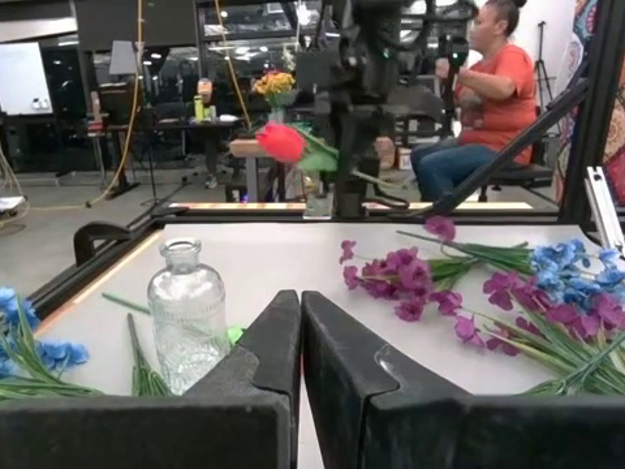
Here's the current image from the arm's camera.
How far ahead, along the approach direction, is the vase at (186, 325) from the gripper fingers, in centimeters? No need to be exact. ~20 centimeters
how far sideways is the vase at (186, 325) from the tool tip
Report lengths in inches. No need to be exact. Left 3 inches
